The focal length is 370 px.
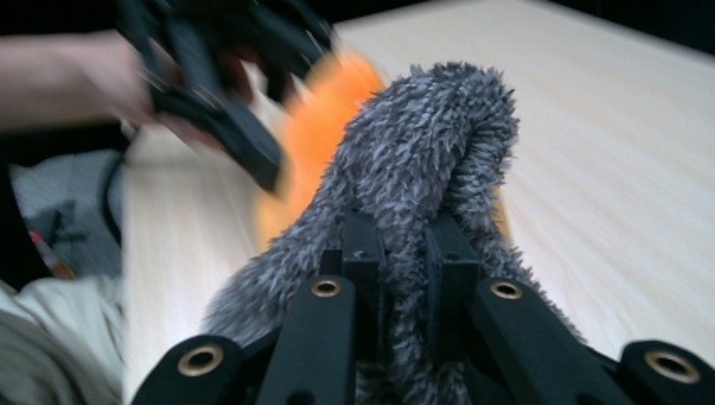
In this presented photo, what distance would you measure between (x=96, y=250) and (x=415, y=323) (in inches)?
54.78

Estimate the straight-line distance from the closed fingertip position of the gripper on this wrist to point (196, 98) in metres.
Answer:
0.098

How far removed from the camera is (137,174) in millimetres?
320

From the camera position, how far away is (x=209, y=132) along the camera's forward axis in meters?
0.154

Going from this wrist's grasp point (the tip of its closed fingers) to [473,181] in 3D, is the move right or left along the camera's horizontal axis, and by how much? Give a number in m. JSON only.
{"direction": "right", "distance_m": 0.019}

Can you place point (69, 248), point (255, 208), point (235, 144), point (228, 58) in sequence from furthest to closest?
point (69, 248) → point (255, 208) → point (228, 58) → point (235, 144)

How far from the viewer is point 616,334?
0.640 ft

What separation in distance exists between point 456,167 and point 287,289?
50 mm

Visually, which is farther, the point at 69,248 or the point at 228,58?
the point at 69,248

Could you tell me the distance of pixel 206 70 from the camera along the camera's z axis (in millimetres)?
158

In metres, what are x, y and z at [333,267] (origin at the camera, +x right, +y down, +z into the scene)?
(-0.005, 0.014, 0.080)

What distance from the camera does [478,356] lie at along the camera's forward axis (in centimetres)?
6.7

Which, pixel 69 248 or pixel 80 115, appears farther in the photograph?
pixel 69 248

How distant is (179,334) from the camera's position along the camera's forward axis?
0.211m

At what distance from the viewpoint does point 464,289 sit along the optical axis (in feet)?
0.233

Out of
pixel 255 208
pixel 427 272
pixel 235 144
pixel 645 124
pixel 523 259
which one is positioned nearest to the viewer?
pixel 427 272

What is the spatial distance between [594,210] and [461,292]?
0.784 ft

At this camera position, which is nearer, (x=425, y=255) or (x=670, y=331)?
(x=425, y=255)

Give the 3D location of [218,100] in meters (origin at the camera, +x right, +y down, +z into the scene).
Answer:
(-0.057, -0.042, 0.150)

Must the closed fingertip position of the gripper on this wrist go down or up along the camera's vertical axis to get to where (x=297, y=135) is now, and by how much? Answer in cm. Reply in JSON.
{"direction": "up", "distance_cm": 2.9}

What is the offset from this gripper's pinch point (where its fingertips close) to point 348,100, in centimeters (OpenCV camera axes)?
(-1.2, -4.0, 0.7)

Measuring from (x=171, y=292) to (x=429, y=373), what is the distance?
0.672 ft

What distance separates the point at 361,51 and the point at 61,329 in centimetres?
43.0

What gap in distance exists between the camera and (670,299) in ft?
0.680

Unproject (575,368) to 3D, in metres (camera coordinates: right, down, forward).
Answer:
(0.029, 0.022, 0.048)

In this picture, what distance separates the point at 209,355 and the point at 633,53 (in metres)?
0.545

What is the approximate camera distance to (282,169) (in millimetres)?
131
